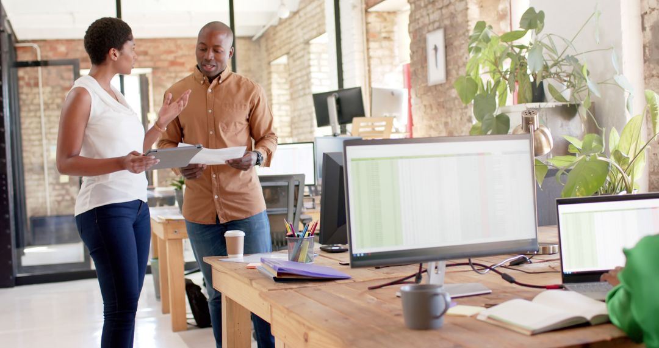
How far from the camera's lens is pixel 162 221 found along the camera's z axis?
4.20m

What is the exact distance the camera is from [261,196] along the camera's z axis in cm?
291

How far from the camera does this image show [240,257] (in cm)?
229

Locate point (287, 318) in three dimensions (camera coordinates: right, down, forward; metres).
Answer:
(-0.10, 0.33, 1.55)

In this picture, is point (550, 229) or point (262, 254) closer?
point (262, 254)

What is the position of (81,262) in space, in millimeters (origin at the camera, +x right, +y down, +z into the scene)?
(-2342, 833, 6496)

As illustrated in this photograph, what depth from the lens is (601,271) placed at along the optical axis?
1701 mm

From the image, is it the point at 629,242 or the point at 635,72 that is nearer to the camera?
the point at 629,242

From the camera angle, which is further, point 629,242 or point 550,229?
point 550,229

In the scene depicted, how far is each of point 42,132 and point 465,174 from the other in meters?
5.54

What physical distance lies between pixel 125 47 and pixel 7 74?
4.24 m

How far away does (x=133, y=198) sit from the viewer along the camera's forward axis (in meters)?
2.44

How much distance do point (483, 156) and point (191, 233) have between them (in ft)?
4.99

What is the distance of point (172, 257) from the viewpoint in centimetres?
423

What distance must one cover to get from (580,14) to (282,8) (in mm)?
4199

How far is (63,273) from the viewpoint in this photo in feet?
20.8

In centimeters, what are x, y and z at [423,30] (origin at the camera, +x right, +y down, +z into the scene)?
(85, -129, 618)

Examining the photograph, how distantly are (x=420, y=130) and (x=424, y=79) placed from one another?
47 centimetres

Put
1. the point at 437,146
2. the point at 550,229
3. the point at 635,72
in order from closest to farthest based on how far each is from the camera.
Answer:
the point at 437,146, the point at 550,229, the point at 635,72

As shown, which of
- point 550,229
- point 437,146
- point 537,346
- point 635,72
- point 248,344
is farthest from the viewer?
point 635,72

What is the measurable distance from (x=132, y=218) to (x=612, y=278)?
5.28 feet

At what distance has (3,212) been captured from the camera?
19.9 ft

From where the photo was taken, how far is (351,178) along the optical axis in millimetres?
1568
